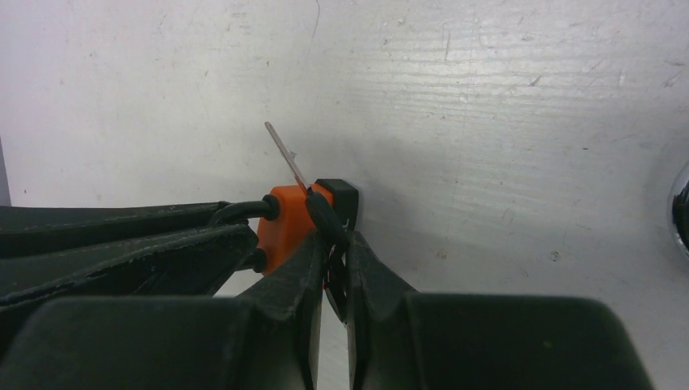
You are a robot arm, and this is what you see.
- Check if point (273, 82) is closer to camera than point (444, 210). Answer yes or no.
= no
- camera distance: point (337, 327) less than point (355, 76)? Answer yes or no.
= no
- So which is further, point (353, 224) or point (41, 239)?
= point (353, 224)
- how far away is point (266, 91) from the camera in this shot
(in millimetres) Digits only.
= 198
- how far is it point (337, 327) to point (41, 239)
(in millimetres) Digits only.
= 143
